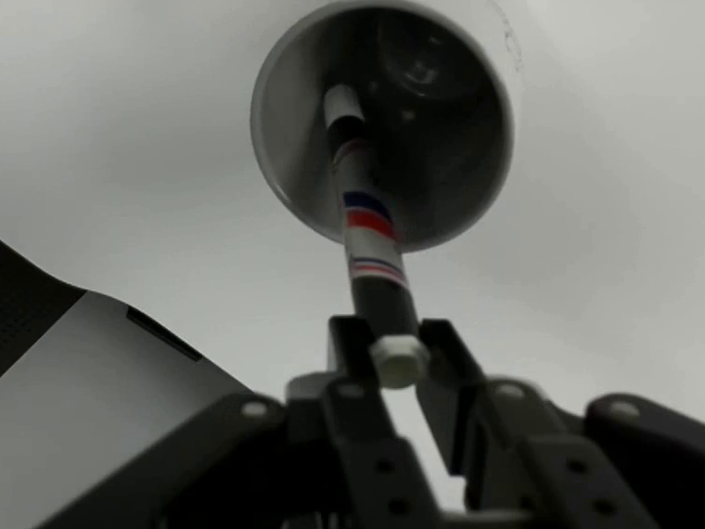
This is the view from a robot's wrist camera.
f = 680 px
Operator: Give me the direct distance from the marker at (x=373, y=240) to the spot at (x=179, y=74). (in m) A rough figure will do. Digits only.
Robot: 0.23
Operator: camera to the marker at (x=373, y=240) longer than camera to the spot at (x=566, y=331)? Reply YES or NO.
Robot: NO
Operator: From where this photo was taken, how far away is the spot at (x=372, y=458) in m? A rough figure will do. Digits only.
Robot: 0.10
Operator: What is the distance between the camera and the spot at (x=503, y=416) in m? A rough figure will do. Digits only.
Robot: 0.12
